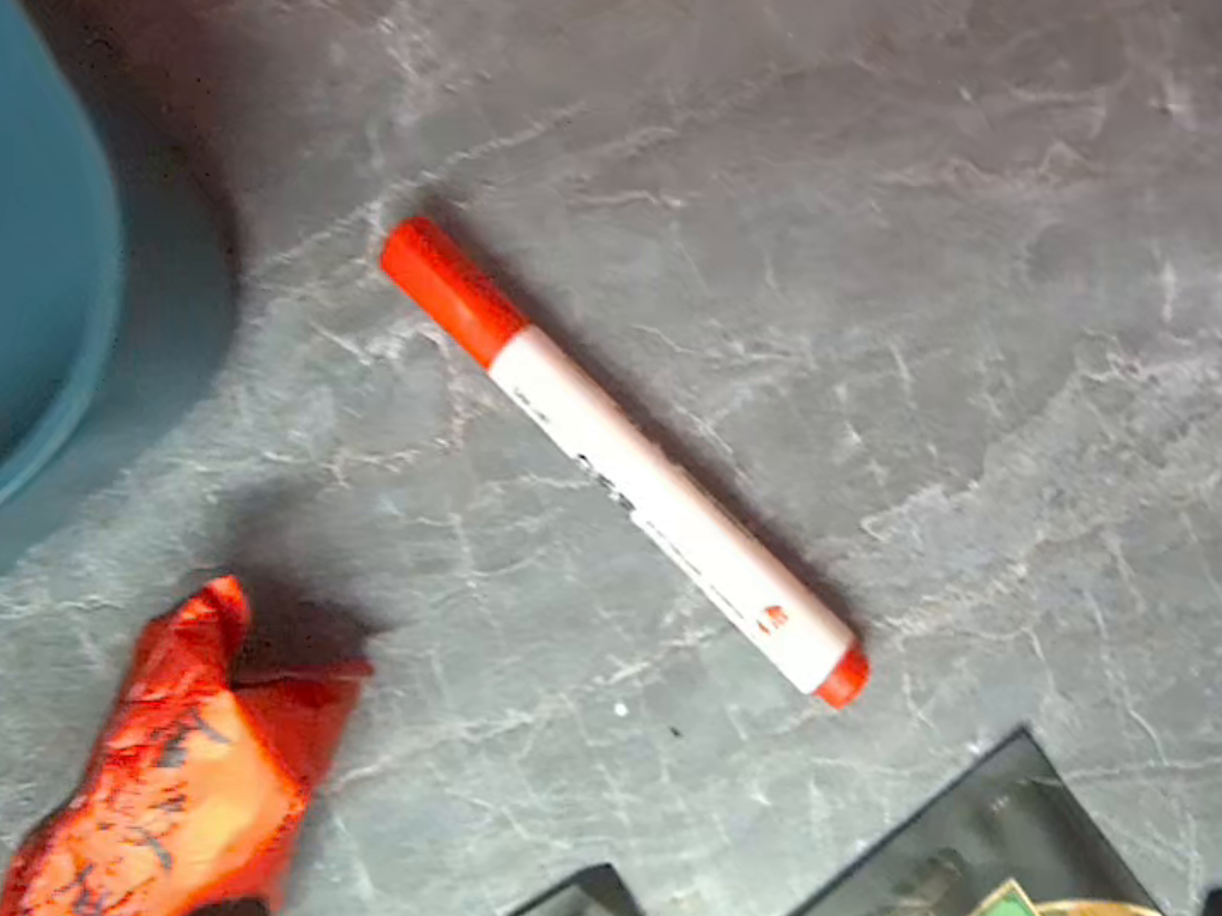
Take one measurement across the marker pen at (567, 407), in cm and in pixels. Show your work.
Physical span ≈ 14.4 cm
Endpoints: (391, 235), (859, 693)
Span in pixels = √((859 − 391)² + (693 − 235)²) = 655 px
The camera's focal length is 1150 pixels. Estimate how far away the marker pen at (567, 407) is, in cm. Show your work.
Distance = focal length × physical span / span in pixels = 1150 × 14.4 / 655 = 25.3 cm
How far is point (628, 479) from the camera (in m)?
0.26
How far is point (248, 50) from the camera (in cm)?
29.6
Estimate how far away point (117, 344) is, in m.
0.23
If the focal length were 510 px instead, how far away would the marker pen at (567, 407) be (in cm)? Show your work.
Distance = focal length × physical span / span in pixels = 510 × 14.4 / 655 = 11.2 cm
